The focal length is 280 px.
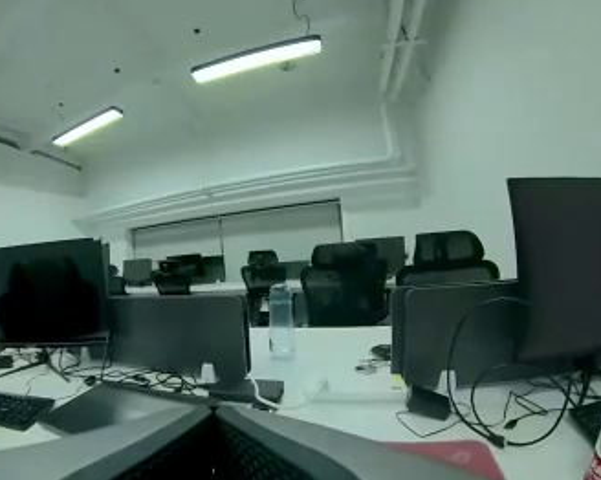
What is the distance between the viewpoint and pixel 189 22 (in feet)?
7.387

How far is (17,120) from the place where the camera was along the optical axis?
98.59 inches

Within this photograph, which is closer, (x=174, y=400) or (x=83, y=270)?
(x=174, y=400)

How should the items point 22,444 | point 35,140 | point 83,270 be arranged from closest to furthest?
1. point 22,444
2. point 83,270
3. point 35,140

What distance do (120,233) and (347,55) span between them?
445.4 cm

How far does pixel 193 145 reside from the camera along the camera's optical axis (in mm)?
3833

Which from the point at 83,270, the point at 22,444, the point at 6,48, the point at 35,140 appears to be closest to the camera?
the point at 22,444

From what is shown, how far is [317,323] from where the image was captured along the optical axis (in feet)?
6.488

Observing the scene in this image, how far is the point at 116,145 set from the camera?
398.5 centimetres

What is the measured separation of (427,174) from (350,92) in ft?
4.631

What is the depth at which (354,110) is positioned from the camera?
3555 millimetres

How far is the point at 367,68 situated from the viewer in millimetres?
3260

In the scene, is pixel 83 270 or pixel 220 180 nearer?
pixel 83 270

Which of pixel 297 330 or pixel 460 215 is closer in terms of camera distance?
pixel 297 330

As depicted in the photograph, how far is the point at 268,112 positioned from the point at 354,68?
1239 millimetres

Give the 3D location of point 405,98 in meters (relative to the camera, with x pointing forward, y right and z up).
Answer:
(3.489, 1.415, 1.804)

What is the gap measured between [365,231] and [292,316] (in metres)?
3.054

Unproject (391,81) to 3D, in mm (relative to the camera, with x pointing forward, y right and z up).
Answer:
(3020, 1086, 1761)

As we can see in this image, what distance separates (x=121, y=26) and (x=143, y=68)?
659 mm

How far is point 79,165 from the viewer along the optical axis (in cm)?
412.8

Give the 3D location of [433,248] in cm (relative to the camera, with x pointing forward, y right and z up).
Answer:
(139.1, 66.2, -3.2)

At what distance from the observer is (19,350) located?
69.5cm

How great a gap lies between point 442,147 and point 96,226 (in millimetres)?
5440
